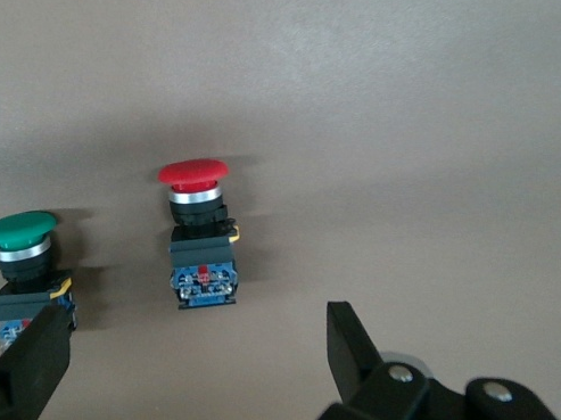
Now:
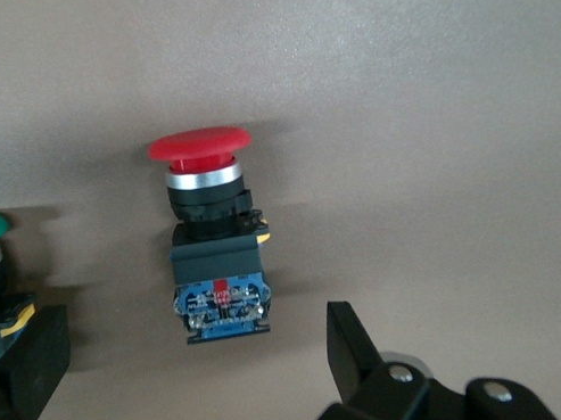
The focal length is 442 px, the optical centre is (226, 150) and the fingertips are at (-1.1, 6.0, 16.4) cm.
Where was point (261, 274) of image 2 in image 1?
[231, 263]
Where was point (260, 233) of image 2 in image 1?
[231, 235]
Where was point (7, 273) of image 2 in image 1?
[53, 256]
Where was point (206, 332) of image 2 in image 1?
[192, 302]
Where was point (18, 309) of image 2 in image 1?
[61, 280]
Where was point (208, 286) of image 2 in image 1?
[194, 270]
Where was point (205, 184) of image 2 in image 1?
[195, 201]
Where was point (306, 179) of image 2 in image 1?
[268, 197]
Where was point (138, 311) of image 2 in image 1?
[145, 285]
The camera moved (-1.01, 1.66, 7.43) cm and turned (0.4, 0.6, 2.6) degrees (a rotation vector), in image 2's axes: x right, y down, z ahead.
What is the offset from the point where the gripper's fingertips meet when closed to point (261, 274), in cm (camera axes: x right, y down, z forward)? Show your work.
Same point in image 1: (231, 263)
Lens distortion: small
Without the rotation = (231, 263) rotated by (-0.4, -0.6, -2.6) degrees = (232, 266)
Disparity in x = 232 - 261 = -29 px
Pixels from centre = 232 - 226 = 6 px
Depth = (focal length * move right - pixels from centre * move ahead) / disparity = (442 * (-1.01) - 6 * 7.43) / (-29) = (-446.42 - 44.58) / (-29) = -491 / (-29) = 16.9 cm
Right of the camera = (x - centre x) * depth / focal length = (261 - 226) * 16.9 / 442 = 1.3 cm
Down from the camera = (y - centre y) * depth / focal length = (274 - 150) * 16.9 / 442 = 4.7 cm
Offset = (right, down, depth) - fingertips = (1.3, 4.7, 16.9) - (-1.1, 6.0, 16.4) = (2.4, -1.3, 0.5) cm
Between the fingers? maybe
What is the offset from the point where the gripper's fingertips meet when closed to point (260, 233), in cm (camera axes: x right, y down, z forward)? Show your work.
Same point in image 1: (231, 235)
Lens distortion: small
Without the rotation = (231, 235) rotated by (-0.4, -0.6, -2.6) degrees = (230, 238)
Disparity in x = 230 - 260 = -30 px
Pixels from centre = 230 - 226 = 4 px
Depth = (focal length * move right - pixels from centre * move ahead) / disparity = (442 * (-1.01) - 4 * 7.43) / (-30) = (-446.42 - 29.72) / (-30) = -476.14 / (-30) = 15.9 cm
Right of the camera = (x - centre x) * depth / focal length = (260 - 226) * 15.9 / 442 = 1.2 cm
Down from the camera = (y - centre y) * depth / focal length = (233 - 150) * 15.9 / 442 = 3.0 cm
Offset = (right, down, depth) - fingertips = (1.2, 3.0, 15.9) - (-1.1, 6.0, 16.4) = (2.3, -3.0, -0.5) cm
Between the fingers? no
